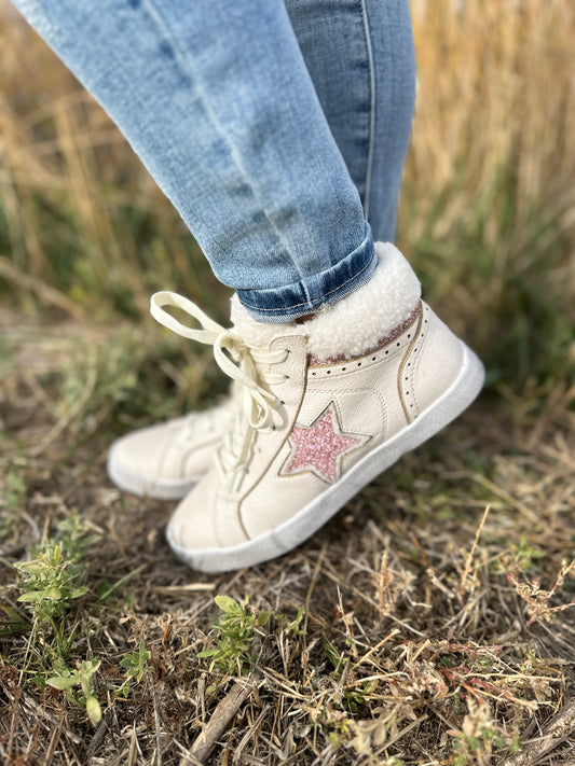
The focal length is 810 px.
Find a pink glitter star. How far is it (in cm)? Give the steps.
Position in the image: (320, 446)
Endpoints: (282, 475), (341, 430)
Apparent size = √((341 − 282)² + (475 − 430)²) = 74 px
Physical size ≈ 5.5 cm
Distance from the camera = focal length × physical size / apparent size = 810 × 5.5 / 74 = 60.2 cm
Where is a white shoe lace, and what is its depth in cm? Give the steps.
Position in the image: (238, 373)
Endpoints: (176, 293), (247, 465)
Apparent size = √((247 − 176)² + (465 − 293)²) = 186 px
Physical size ≈ 13.4 cm
Distance from the camera = focal length × physical size / apparent size = 810 × 13.4 / 186 = 58.4 cm
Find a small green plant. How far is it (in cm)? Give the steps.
Position in the image: (55, 587)
Endpoints: (42, 667), (67, 518)
Apparent size = √((67 − 42)² + (667 − 518)²) = 151 px
Physical size ≈ 10.3 cm
Distance from the camera = focal length × physical size / apparent size = 810 × 10.3 / 151 = 55.3 cm
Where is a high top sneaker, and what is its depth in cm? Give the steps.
Position in the image: (316, 412)
Endpoints: (174, 551), (426, 305)
Apparent size = √((426 − 174)² + (551 − 305)²) = 352 px
Physical size ≈ 25.7 cm
Distance from the camera = focal length × physical size / apparent size = 810 × 25.7 / 352 = 59.1 cm
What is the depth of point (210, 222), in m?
0.47
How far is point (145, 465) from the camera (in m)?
0.70
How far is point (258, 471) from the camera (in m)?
0.61
